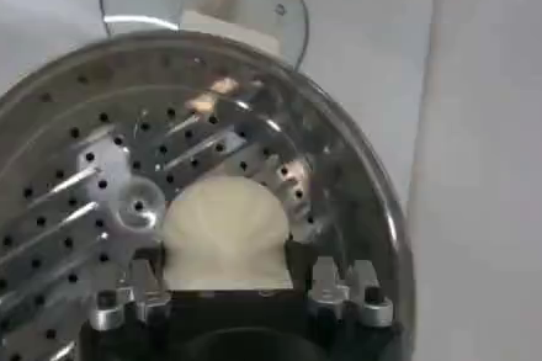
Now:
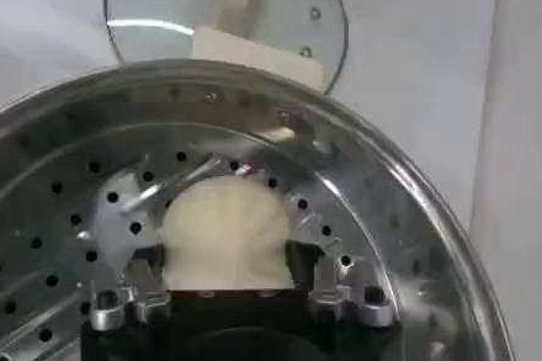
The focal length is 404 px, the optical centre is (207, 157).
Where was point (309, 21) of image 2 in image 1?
[276, 15]
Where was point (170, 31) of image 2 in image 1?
[157, 22]
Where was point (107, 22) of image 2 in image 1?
[102, 9]
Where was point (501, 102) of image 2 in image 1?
[436, 87]
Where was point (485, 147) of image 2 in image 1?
[424, 124]
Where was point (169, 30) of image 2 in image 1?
[156, 21]
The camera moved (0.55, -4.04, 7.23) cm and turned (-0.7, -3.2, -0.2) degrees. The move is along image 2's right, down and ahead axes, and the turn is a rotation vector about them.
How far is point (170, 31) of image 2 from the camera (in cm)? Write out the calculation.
Same point in image 1: (157, 22)
Lens distortion: small
Corrected for the turn = (157, 22) rotated by (0.7, 3.2, 0.2) degrees = (180, 17)
Parallax in y = 17 - 31 = -14 px
Pixels from centre = 17 - 157 = -140 px
Depth = (focal length · move down - pixels from centre · move ahead) / parallax = (404 · (-4.04) - (-140) · 7.23) / (-14) = (-1632.16 - (-1012.2)) / (-14) = -619.96 / (-14) = 44.3 cm
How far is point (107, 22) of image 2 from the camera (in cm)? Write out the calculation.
Same point in image 1: (102, 9)
Lens distortion: small
Corrected for the turn = (102, 9) rotated by (0.7, 3.2, 0.2) degrees = (126, 5)
Parallax in x = 126 - 107 = 19 px
Pixels from centre = 126 - 207 = -81 px
Depth = (focal length · move right - pixels from centre · move ahead) / parallax = (404 · 0.55 - (-81) · 7.23) / 19 = (222.2 - (-585.63)) / 19 = 807.83 / 19 = 42.5 cm
